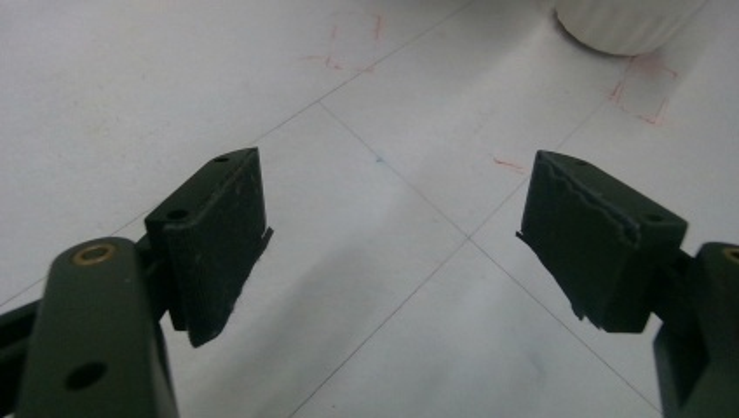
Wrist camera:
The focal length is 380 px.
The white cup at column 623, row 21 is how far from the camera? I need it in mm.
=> About 181mm.
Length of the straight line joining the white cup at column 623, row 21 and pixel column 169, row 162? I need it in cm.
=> About 21.8cm.
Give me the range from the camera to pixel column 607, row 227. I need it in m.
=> About 0.074m.
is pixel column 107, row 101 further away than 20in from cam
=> Nope.
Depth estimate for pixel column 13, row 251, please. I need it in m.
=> About 0.133m.
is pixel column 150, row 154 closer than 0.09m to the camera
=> Nope.
